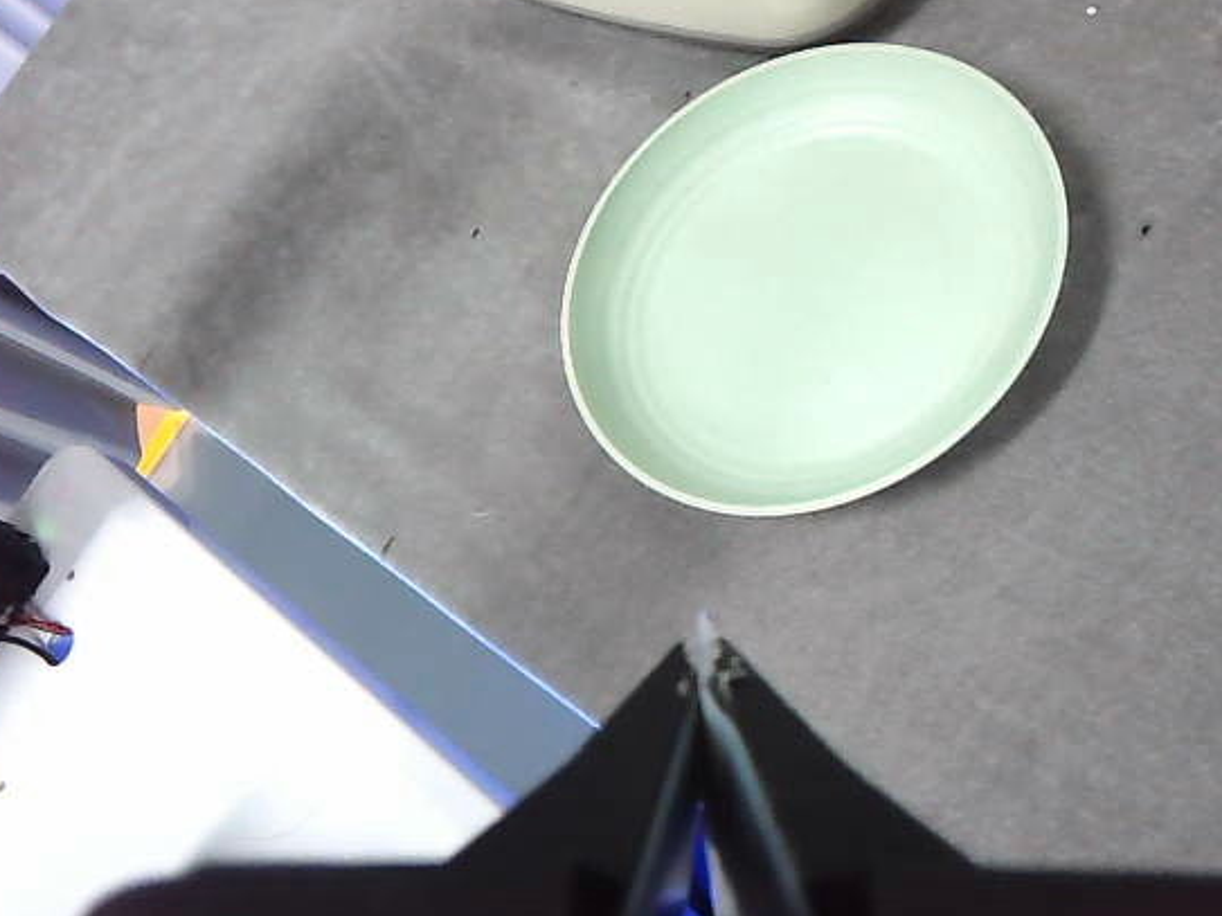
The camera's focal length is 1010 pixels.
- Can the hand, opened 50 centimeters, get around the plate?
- Yes.
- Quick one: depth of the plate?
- Around 39.9 centimeters.
